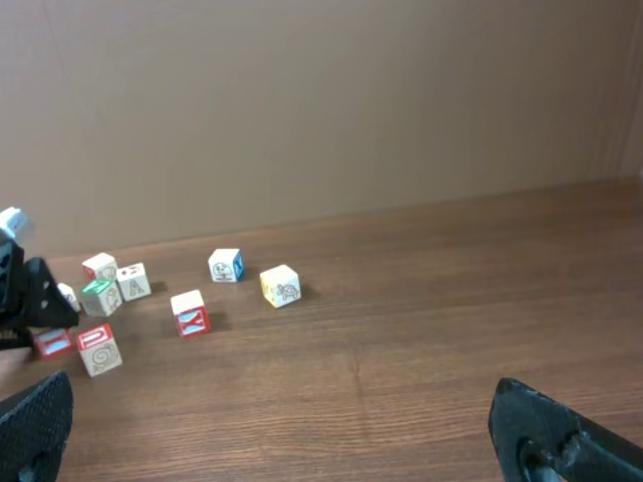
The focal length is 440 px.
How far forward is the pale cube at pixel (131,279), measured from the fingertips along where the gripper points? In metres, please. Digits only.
0.360

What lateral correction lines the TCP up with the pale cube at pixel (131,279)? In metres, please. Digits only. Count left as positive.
+0.173

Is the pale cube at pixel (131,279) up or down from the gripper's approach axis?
down

